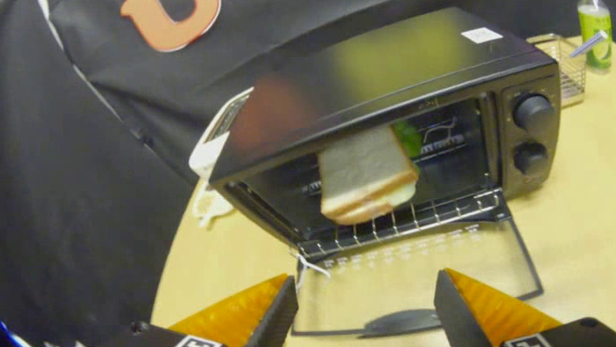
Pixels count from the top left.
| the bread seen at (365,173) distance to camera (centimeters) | 27 |
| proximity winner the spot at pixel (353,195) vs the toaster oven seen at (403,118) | toaster oven seen at (403,118) |
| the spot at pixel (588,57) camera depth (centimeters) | 26 |
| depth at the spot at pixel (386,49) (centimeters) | 27 |
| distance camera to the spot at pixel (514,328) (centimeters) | 7 |
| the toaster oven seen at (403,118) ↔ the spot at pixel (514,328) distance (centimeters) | 17 |
